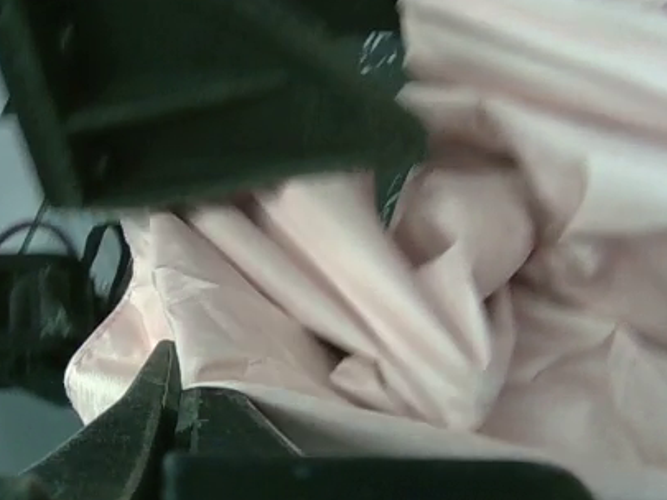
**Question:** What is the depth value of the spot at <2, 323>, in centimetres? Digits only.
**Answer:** 38.0

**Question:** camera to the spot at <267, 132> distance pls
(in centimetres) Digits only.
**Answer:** 15.8

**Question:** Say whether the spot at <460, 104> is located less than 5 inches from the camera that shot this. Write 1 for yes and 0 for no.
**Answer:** 0

